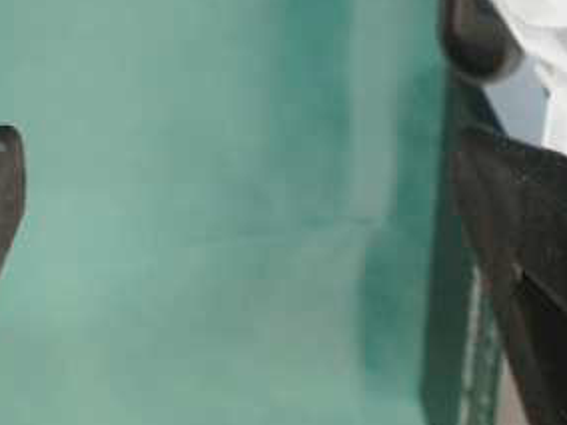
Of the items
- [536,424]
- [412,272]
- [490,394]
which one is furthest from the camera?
[412,272]

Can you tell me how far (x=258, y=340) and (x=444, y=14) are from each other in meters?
0.203

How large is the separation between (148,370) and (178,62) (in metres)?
0.120

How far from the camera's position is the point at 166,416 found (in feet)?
1.509

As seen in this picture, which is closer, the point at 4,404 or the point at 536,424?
the point at 536,424

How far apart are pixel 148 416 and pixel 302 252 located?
86 millimetres

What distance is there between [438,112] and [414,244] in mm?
51

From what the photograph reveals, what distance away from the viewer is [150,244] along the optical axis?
419 millimetres

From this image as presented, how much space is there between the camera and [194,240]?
0.420 m

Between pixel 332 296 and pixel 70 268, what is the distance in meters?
0.090

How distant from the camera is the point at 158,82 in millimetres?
386

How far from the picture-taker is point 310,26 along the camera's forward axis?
382 millimetres

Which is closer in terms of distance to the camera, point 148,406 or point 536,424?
point 536,424

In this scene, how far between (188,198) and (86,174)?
0.111ft

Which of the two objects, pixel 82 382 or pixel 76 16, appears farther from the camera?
pixel 82 382

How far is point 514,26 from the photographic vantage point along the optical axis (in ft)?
0.747

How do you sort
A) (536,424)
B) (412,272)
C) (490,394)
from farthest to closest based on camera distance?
1. (412,272)
2. (490,394)
3. (536,424)

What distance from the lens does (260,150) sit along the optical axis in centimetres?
40.5

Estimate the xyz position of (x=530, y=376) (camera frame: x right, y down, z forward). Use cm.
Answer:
(2.6, 1.8, 14.1)

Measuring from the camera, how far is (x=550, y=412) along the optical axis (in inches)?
5.34

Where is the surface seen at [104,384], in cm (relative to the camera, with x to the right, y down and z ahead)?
(-6.3, 6.0, 44.8)

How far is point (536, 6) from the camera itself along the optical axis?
0.219 m

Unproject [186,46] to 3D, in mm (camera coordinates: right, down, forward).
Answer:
(-29, -50, 381)
